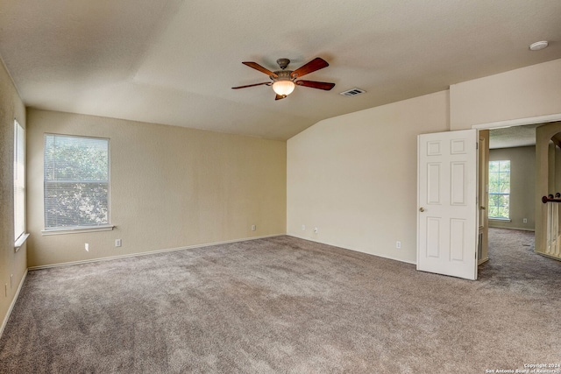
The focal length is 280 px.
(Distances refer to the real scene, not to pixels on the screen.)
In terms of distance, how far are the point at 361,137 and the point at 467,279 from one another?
9.48 ft

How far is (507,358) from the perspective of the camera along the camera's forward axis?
2049 millimetres

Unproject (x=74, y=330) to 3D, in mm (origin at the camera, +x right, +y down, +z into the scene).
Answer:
(-1809, 1265, 2439)

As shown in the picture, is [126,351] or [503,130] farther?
[503,130]

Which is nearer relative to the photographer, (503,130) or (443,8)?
(443,8)

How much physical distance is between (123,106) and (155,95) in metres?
0.64

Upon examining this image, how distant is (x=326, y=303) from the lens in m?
3.00

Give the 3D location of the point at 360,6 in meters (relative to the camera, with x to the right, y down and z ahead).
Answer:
(0.63, -1.43, 2.19)

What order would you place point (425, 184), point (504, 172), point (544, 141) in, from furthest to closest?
1. point (504, 172)
2. point (544, 141)
3. point (425, 184)

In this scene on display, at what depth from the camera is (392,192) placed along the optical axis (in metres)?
4.87

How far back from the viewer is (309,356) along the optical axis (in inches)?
81.9

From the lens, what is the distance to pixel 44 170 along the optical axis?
421cm

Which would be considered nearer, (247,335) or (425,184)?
(247,335)

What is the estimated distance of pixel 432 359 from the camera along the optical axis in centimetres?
204

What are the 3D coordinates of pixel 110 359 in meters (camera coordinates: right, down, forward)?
(-1.25, 1.27, 2.04)

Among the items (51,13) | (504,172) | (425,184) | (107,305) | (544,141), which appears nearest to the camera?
(51,13)

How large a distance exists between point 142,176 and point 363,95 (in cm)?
406

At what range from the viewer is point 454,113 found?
13.1ft

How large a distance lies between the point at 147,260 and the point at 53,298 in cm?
159

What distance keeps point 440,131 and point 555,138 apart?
3.88 meters

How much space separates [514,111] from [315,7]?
2979 mm

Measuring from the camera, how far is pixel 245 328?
2498mm

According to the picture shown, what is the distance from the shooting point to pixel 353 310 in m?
2.83
